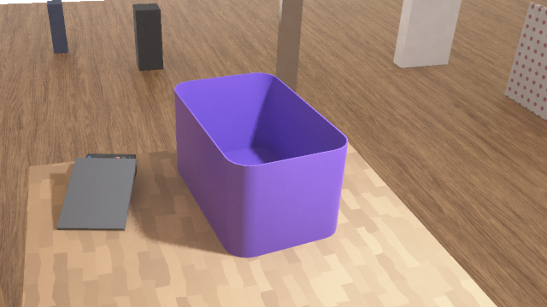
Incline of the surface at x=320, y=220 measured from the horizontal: 90 degrees
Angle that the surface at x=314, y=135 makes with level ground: 90 degrees
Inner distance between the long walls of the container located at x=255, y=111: 20.9 centimeters
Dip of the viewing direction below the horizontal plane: 30 degrees
